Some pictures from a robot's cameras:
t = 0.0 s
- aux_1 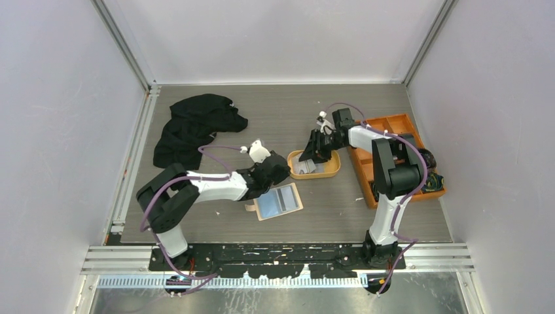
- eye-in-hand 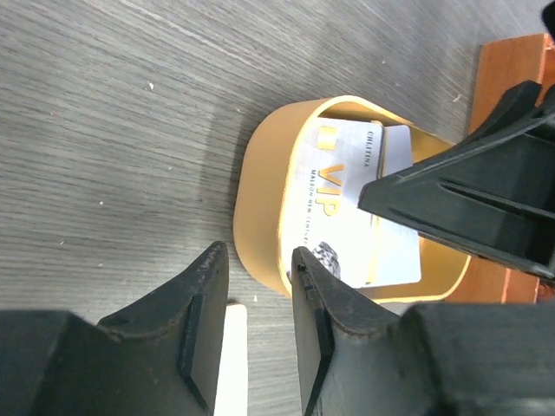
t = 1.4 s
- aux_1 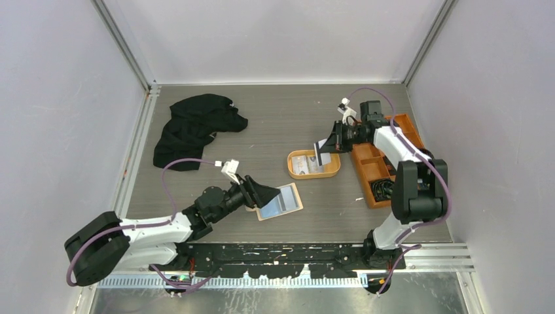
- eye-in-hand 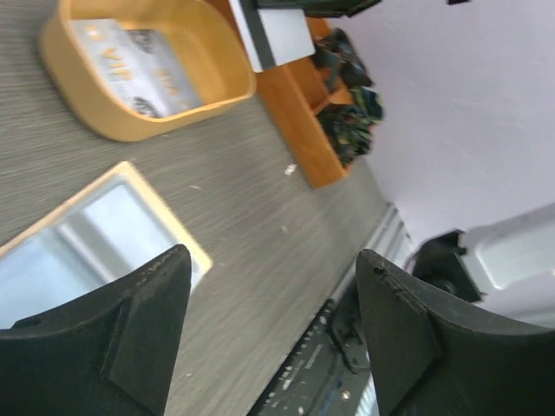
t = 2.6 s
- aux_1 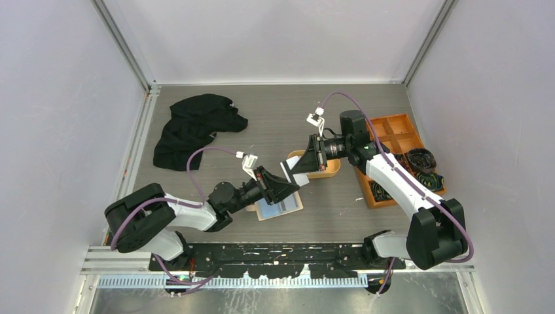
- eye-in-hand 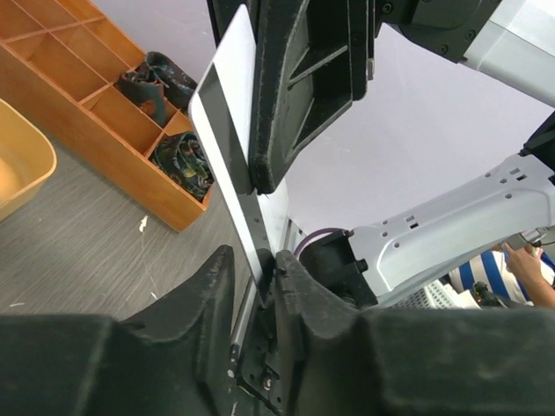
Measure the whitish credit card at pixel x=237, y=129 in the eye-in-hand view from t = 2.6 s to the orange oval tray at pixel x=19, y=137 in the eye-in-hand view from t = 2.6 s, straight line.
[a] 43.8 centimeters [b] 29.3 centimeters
[b] 29.3 centimeters
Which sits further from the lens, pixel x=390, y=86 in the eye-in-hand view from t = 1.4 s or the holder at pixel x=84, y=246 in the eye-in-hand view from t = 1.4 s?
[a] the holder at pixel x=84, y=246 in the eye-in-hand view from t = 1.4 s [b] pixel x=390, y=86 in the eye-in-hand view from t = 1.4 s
[b] pixel x=390, y=86 in the eye-in-hand view from t = 1.4 s
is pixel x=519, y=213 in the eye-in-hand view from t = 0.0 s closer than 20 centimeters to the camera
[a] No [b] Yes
[b] Yes
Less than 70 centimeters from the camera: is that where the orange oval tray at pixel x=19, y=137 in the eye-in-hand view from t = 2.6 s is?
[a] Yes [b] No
[a] Yes
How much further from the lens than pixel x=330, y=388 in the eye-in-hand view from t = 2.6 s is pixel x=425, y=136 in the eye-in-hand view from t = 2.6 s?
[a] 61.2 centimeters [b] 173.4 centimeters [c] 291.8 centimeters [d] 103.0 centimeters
[a] 61.2 centimeters
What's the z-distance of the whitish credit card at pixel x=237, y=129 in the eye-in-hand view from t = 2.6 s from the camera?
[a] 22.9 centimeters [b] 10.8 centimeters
[b] 10.8 centimeters
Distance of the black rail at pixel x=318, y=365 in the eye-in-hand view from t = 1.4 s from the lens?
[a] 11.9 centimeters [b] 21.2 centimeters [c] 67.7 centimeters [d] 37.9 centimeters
[d] 37.9 centimeters
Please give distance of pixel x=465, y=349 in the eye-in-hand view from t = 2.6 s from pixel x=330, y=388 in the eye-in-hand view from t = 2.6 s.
1.7 centimeters
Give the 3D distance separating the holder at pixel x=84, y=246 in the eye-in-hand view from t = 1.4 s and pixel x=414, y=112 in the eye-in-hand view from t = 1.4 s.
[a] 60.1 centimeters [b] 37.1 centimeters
[a] 60.1 centimeters
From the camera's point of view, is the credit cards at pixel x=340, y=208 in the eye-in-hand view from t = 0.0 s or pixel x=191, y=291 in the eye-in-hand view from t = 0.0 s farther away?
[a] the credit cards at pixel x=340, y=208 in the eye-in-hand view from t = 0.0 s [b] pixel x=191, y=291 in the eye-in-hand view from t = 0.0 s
[a] the credit cards at pixel x=340, y=208 in the eye-in-hand view from t = 0.0 s
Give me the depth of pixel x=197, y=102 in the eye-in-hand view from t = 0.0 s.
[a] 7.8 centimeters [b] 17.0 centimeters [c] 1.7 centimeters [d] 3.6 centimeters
[b] 17.0 centimeters
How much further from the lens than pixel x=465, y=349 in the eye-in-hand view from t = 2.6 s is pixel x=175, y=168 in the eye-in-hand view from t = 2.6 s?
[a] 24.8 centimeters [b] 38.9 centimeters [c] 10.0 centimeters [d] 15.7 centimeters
[b] 38.9 centimeters
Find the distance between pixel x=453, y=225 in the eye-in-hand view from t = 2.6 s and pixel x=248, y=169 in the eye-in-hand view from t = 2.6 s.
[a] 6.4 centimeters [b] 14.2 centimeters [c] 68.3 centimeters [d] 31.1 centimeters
[d] 31.1 centimeters
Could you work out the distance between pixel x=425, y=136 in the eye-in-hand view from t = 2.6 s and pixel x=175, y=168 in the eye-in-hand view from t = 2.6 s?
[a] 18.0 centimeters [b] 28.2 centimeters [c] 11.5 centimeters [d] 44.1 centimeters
[d] 44.1 centimeters
